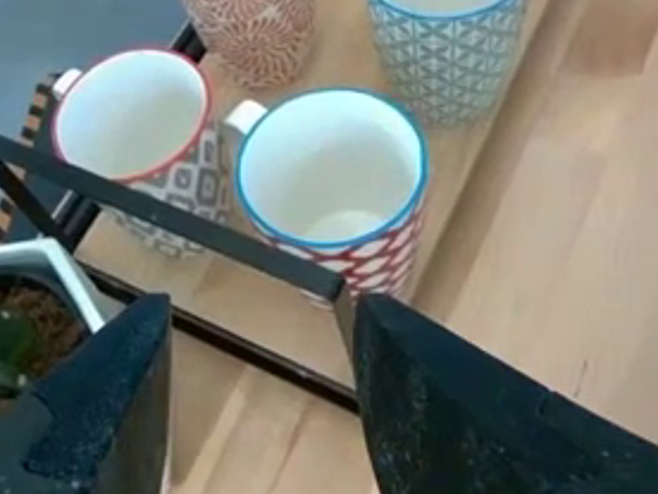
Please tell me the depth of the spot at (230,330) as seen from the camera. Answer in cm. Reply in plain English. The spot at (230,330) appears at a camera distance of 44.1 centimetres.
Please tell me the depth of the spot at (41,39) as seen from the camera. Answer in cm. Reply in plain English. The spot at (41,39) appears at a camera distance of 191.6 centimetres.
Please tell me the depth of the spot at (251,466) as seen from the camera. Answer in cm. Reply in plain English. The spot at (251,466) appears at a camera distance of 44.9 centimetres.
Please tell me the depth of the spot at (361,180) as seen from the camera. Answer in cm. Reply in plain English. The spot at (361,180) appears at a camera distance of 38.8 centimetres.
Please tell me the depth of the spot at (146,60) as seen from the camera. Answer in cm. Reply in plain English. The spot at (146,60) appears at a camera distance of 40.4 centimetres.
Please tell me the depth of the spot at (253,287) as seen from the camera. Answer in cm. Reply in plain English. The spot at (253,287) appears at a camera distance of 45.1 centimetres.
